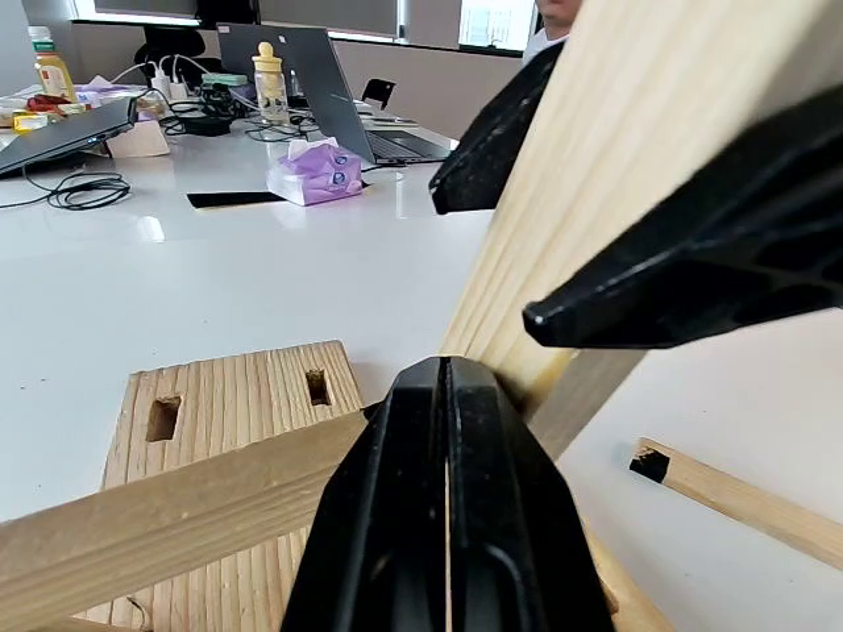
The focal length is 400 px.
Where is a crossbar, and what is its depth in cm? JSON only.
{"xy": [198, 506], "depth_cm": 9.6}
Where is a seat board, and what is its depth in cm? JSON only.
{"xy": [249, 395], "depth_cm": 23.9}
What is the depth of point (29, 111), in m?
0.842
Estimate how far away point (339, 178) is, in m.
0.630
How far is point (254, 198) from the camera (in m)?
0.612
